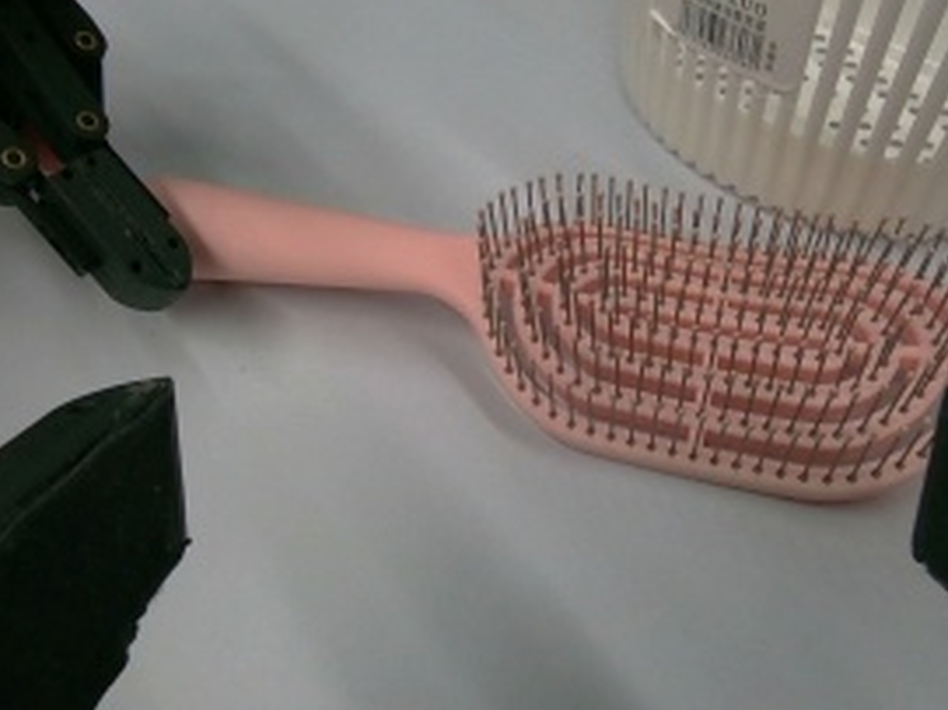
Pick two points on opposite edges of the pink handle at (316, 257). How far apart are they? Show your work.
Real size ≈ 2.1 cm
Edge pixels: (312, 285), (324, 209)
Size in the image = √((324 − 312)² + (285 − 209)²) = 77 px
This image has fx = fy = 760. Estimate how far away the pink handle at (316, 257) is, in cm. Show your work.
Distance from the camera = focal length × real size ÷ size in the image = 760 × 2.1 ÷ 77 = 20.7 cm
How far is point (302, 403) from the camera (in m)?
0.20
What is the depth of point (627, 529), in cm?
17.2
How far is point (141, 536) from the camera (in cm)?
8.1
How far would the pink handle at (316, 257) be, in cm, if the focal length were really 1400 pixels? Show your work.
Distance from the camera = focal length × real size ÷ size in the image = 1400 × 2.1 ÷ 77 = 38.2 cm
